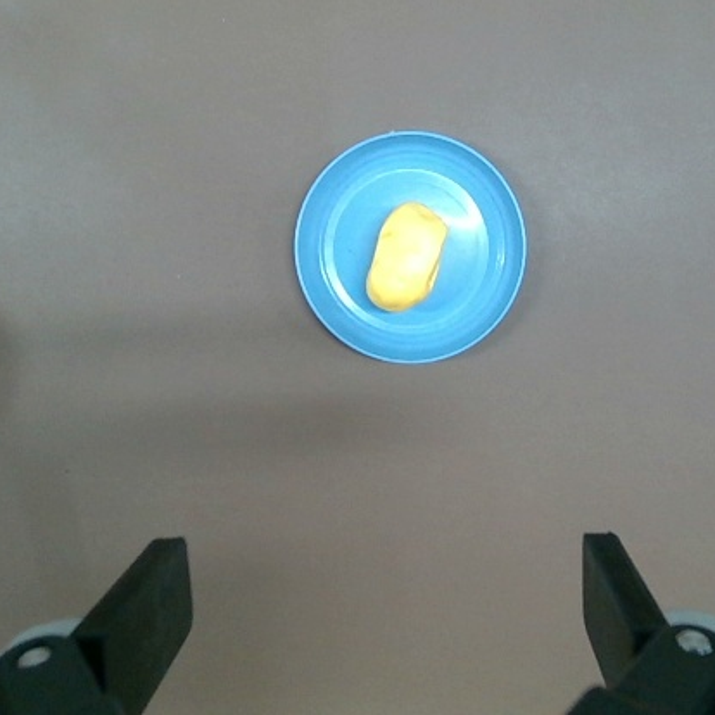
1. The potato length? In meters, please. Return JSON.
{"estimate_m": 0.093}
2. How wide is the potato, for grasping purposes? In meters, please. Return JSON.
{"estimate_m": 0.055}
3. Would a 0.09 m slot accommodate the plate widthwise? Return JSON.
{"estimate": false}
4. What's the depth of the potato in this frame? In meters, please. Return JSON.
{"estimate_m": 0.542}
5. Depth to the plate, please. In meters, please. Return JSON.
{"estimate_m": 0.587}
